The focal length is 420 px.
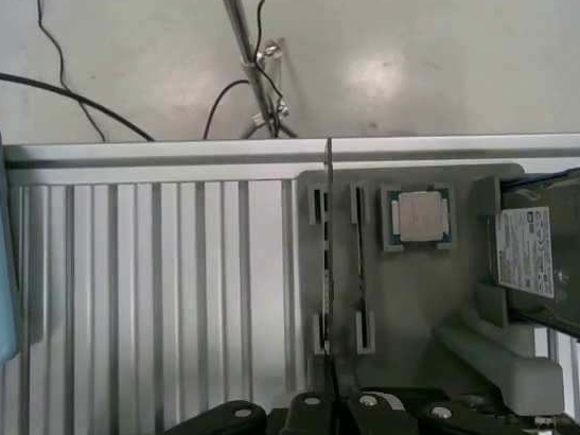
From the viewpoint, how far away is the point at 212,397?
0.378 metres

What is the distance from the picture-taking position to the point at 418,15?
128.1cm

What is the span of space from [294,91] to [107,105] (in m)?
0.567

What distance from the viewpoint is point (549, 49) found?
1275 mm

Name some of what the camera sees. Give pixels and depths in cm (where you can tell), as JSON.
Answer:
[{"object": "slatted table", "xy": [152, 292], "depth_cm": 38.4}, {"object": "grey fixture", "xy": [426, 314], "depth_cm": 37.3}, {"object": "edge-on ram", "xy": [328, 250]}, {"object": "hard drive", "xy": [559, 255], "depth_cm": 26.7}]

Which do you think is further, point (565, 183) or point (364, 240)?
point (364, 240)

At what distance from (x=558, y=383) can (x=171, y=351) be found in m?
0.300

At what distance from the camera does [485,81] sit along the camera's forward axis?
1269 mm

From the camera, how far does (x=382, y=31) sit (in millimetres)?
1277

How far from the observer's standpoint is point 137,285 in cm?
38.4

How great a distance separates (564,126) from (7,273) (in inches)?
57.37

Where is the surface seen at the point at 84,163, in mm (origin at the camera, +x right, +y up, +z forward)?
(-191, 50, 389)

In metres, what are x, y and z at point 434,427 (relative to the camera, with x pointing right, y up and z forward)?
(0.034, -0.049, 0.096)

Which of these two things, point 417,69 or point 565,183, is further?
point 417,69

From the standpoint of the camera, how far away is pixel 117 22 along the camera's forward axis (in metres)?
1.277

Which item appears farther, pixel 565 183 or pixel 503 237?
pixel 503 237

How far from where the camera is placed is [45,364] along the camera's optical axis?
1.247ft

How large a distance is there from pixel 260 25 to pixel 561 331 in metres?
1.237
